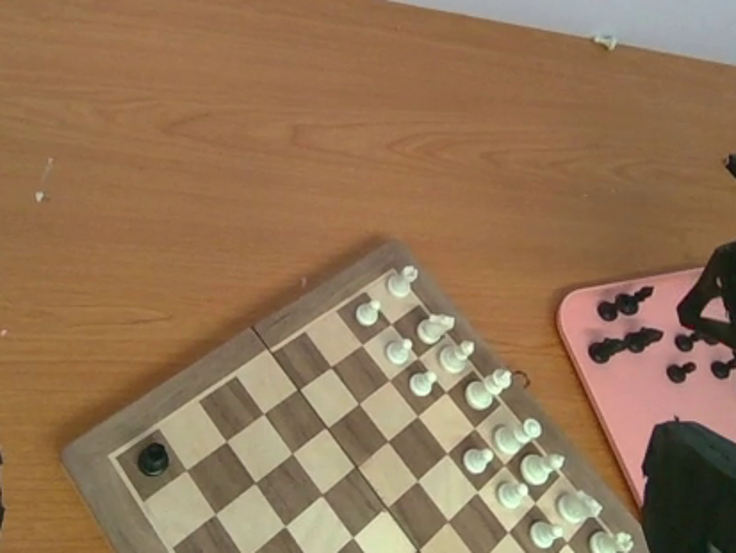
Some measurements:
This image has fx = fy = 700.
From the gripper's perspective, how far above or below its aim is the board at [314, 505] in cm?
down by 26.9 centimeters
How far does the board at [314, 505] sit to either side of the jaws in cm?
left by 0.4 centimeters
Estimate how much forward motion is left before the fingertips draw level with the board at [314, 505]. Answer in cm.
around 23.9 centimeters
